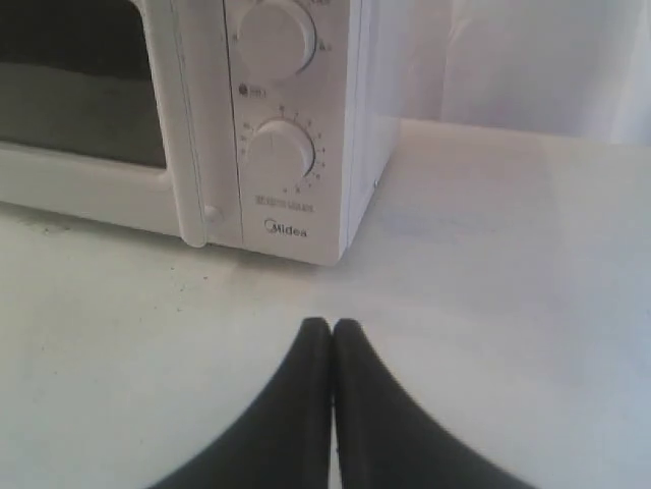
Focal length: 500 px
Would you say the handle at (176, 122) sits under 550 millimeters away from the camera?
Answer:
Yep.
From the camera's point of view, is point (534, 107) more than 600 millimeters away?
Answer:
Yep.
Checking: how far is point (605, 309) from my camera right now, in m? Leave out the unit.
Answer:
0.395
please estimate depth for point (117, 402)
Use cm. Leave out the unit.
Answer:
30.3
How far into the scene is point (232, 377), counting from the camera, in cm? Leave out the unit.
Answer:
32.2
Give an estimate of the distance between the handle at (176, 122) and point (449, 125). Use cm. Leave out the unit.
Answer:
48.2
